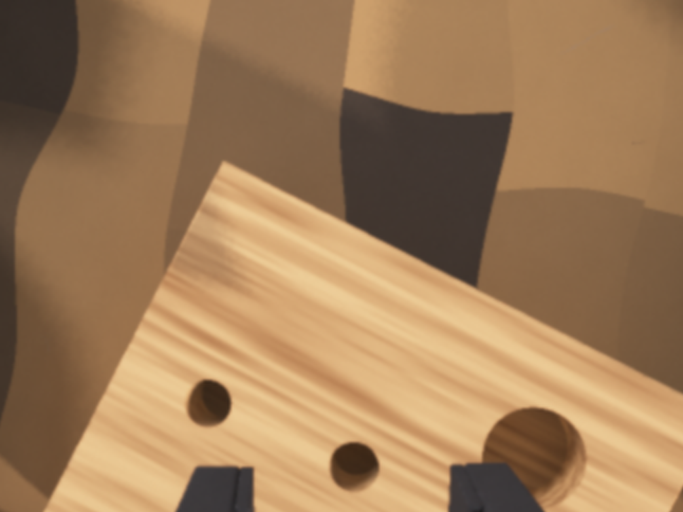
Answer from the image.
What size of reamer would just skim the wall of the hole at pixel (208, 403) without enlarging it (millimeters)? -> 10
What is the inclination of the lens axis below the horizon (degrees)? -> 85
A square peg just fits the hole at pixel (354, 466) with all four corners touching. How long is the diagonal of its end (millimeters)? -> 11
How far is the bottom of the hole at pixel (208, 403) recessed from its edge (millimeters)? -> 17
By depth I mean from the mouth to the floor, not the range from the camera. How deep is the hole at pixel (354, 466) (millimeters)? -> 17
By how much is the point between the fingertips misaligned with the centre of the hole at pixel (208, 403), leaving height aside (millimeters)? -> 35
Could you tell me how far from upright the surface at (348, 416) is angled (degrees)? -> 90
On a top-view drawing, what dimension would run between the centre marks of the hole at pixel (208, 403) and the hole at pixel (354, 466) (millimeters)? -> 34
